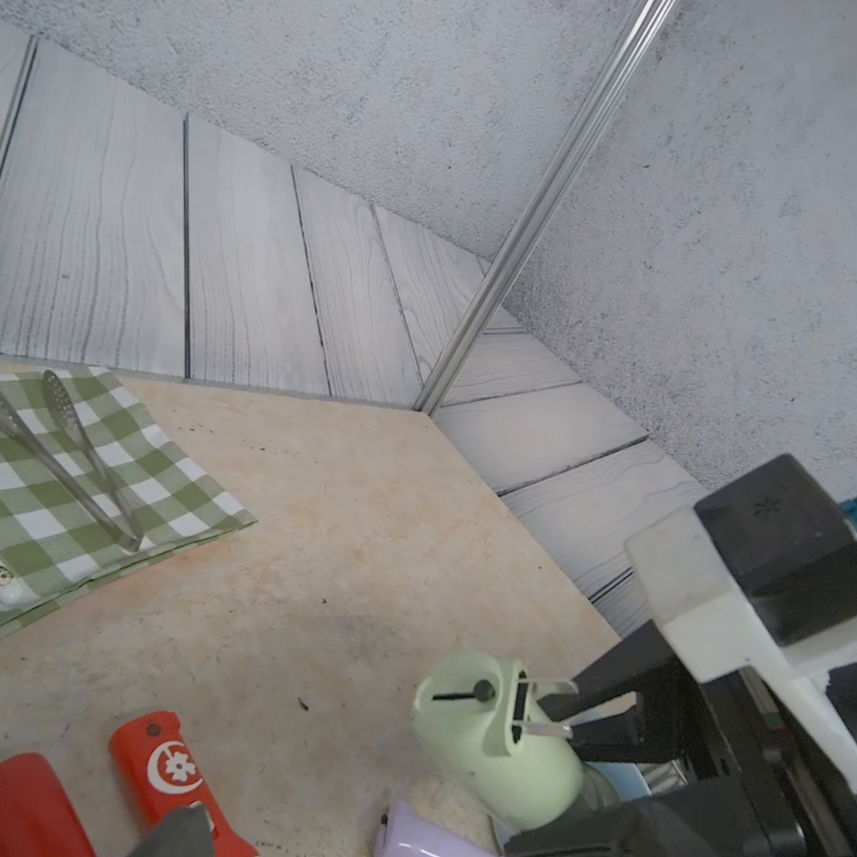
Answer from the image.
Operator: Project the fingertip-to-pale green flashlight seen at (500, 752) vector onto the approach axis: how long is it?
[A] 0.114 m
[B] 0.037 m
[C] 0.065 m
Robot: C
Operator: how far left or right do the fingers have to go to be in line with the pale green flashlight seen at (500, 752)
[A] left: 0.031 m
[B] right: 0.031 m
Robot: B
